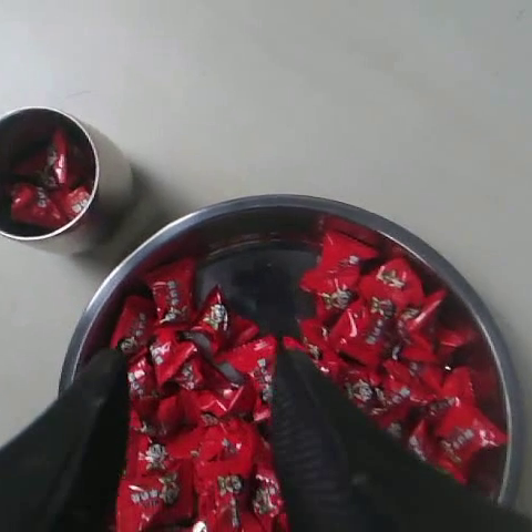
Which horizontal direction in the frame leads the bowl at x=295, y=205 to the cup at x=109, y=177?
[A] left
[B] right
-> [A]
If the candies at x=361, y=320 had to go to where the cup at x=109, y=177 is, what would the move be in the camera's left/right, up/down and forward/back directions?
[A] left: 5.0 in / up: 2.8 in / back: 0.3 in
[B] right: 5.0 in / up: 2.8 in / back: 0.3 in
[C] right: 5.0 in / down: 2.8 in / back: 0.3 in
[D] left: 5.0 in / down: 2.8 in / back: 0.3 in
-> [A]
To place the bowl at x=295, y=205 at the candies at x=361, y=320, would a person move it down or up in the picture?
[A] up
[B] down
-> [B]
